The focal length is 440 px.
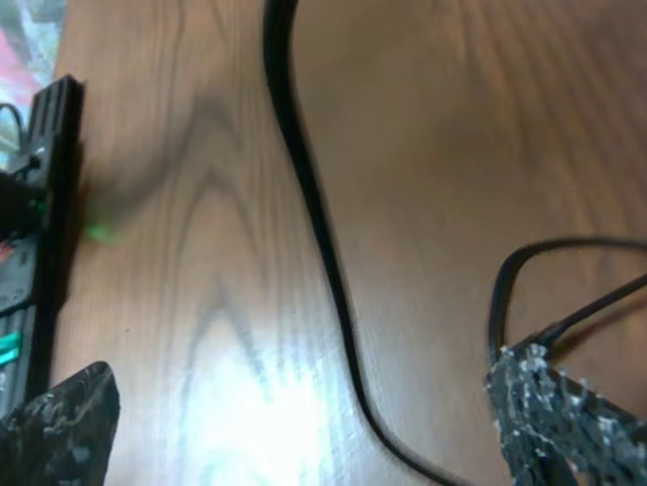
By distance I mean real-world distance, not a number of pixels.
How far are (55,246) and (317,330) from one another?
11.18 inches

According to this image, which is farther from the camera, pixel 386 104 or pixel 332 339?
pixel 386 104

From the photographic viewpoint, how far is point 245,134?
37.1 centimetres

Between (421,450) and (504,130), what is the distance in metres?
0.196

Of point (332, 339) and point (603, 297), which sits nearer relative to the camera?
point (603, 297)

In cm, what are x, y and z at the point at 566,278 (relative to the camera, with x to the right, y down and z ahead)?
(12.6, 1.9, 23.5)

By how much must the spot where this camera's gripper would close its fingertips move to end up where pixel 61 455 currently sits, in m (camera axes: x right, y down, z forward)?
(-0.041, 0.004, -0.019)

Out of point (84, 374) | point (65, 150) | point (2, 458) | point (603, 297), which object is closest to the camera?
point (2, 458)

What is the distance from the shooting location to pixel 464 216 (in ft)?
0.883

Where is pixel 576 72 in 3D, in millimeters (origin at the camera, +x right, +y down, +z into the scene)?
(157, -106, 281)

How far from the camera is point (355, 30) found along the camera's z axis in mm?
372

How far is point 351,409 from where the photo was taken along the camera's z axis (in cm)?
24.7

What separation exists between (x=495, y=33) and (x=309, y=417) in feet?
0.947

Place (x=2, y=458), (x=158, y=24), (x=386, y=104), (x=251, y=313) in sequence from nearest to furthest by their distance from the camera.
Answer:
(x=2, y=458)
(x=251, y=313)
(x=386, y=104)
(x=158, y=24)

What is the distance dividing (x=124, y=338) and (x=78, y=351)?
4.9 cm

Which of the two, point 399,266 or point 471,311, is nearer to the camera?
point 471,311

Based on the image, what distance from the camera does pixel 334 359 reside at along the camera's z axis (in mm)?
262

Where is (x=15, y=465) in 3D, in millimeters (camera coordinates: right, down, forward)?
(-45, 33, 61)

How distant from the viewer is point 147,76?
0.470 m

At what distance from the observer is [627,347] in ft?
0.702

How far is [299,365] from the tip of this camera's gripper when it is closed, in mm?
179

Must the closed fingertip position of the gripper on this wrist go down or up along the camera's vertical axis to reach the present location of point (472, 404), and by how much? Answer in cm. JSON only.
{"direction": "down", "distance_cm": 4.7}

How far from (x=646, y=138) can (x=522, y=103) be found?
0.228ft

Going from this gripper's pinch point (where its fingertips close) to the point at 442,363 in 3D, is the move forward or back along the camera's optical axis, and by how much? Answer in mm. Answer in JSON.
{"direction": "forward", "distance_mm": 145}

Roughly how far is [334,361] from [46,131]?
0.420 meters

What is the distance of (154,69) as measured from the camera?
470 mm

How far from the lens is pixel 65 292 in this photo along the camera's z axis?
1.242 feet
